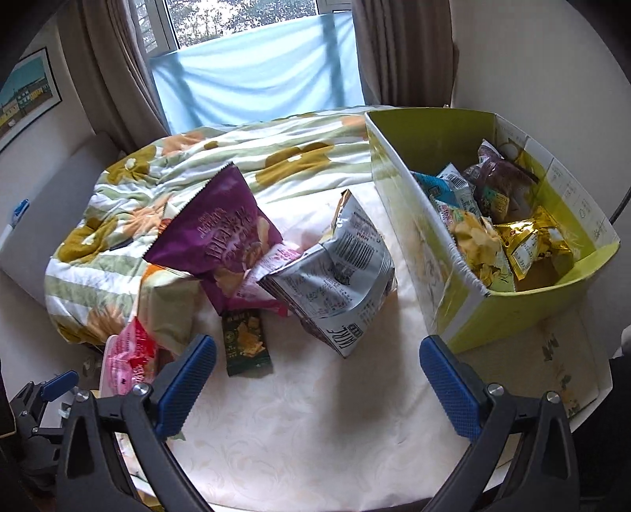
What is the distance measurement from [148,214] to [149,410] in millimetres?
993

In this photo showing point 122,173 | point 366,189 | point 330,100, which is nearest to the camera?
point 366,189

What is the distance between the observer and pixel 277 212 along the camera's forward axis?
1.202 ft

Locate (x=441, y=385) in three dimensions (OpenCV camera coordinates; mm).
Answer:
(53, 50, 84)

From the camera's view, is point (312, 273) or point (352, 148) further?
point (352, 148)

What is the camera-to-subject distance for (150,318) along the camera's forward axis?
210 mm

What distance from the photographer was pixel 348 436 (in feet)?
0.579

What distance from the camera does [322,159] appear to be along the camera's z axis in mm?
742

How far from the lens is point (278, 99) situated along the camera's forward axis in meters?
1.196

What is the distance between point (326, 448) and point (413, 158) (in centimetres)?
39.7

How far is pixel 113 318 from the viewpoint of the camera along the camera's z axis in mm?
544

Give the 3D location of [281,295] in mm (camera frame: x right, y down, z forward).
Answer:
(-25, 20, 171)

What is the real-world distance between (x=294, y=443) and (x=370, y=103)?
5.082 ft

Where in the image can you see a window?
(240, 16)

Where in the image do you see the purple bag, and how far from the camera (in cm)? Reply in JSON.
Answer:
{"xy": [221, 236], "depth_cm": 22.1}

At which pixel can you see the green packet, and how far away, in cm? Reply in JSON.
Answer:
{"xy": [247, 343], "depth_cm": 23.6}

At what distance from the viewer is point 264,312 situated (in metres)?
0.264

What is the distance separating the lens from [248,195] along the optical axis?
0.246 meters

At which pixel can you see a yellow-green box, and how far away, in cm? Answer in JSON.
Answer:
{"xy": [509, 315], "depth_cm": 13.1}

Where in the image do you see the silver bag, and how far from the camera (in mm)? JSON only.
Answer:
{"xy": [343, 276], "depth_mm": 172}

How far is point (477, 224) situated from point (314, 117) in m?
1.021

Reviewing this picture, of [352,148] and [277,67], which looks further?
[277,67]
